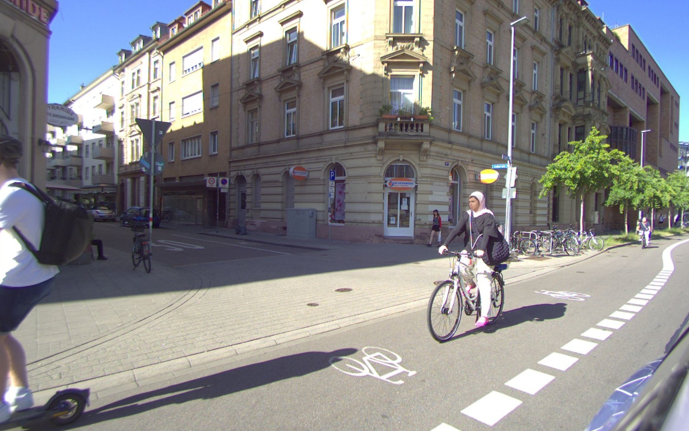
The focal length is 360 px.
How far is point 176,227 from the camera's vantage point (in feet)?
80.9

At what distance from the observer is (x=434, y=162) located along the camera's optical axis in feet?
53.5

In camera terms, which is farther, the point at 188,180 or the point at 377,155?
the point at 188,180

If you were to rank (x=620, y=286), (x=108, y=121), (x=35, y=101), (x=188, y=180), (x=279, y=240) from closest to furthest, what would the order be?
(x=620, y=286) → (x=35, y=101) → (x=279, y=240) → (x=188, y=180) → (x=108, y=121)

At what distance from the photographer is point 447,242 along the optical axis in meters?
4.85

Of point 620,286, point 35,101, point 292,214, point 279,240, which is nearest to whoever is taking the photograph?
point 620,286

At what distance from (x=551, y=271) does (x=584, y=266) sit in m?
1.71

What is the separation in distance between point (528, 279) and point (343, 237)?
9581 mm

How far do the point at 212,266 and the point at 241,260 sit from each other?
1.37m

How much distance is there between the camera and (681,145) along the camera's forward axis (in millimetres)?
59916

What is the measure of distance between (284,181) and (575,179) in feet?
53.3

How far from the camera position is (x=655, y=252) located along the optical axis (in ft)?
52.6

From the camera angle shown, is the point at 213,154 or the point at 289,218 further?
the point at 213,154

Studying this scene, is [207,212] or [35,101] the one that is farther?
[207,212]

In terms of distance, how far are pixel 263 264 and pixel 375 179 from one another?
7.71 m

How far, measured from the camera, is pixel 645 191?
2545 centimetres

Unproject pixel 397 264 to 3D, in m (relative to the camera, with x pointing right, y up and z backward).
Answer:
(1.57, -1.39, -10.69)

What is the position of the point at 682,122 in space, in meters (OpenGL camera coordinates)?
(55.65, 14.74, -59.73)

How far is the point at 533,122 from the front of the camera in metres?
23.1

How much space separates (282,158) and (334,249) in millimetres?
8112

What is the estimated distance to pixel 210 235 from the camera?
66.1 ft

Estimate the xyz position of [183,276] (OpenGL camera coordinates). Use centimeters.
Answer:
(-370, -135, -819)

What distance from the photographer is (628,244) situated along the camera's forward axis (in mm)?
21447
